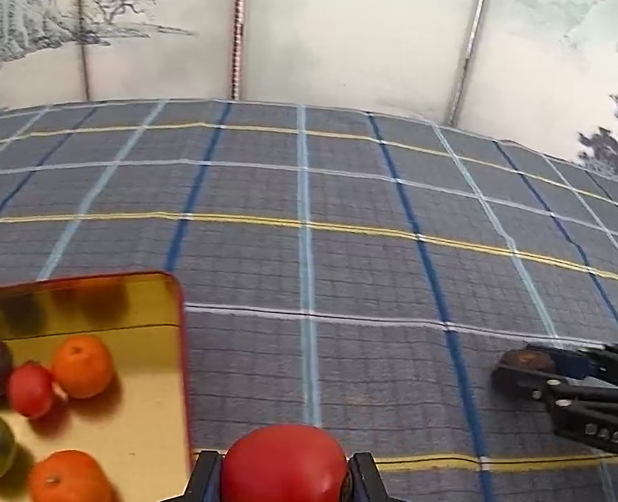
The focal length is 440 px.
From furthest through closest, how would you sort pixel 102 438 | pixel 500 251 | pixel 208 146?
pixel 208 146, pixel 500 251, pixel 102 438

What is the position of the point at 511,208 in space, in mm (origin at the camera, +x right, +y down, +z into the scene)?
(242, -61, 488)

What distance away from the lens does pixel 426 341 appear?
29.7 cm

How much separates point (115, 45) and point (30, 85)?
0.320 meters

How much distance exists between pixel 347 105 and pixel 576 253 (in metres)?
0.670

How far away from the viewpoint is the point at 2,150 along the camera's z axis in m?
0.491

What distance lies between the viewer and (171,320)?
0.888 feet

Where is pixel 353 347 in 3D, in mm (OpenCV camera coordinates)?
(30, 63, 283)

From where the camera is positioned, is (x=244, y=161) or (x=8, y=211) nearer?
(x=8, y=211)

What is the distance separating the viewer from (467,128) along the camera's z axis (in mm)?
992

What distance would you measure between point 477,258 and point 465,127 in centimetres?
71.5

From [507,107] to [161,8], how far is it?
0.832 m

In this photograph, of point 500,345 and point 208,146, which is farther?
point 208,146

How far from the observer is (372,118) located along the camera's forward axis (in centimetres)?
64.7

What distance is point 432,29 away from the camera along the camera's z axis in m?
0.862

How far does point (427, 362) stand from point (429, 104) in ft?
2.749

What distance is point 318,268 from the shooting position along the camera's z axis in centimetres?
34.4

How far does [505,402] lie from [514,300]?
116mm

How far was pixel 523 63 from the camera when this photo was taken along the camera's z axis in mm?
864

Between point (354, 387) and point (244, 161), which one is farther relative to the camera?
point (244, 161)

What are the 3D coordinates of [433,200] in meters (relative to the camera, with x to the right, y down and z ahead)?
(0.135, -0.059, 0.464)

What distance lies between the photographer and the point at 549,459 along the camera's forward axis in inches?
9.05

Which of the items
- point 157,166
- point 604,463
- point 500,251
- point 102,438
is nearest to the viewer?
point 102,438
